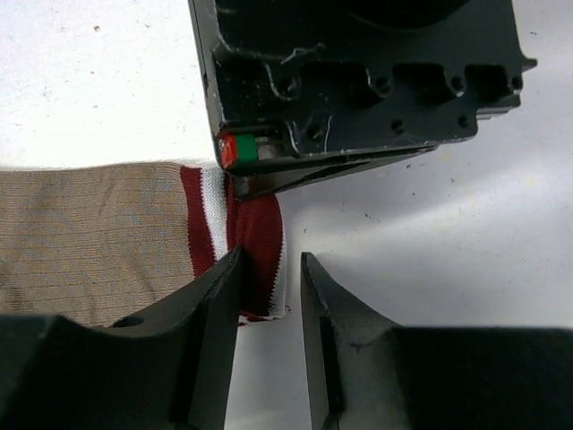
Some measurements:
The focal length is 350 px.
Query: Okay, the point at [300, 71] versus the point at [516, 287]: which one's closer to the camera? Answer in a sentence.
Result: That would be the point at [300, 71].
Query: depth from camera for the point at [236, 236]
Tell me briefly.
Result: 15.7 centimeters or so.
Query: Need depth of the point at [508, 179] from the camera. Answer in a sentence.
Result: The depth is 16.6 centimeters.
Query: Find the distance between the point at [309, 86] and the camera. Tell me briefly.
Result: Approximately 6.5 centimeters.
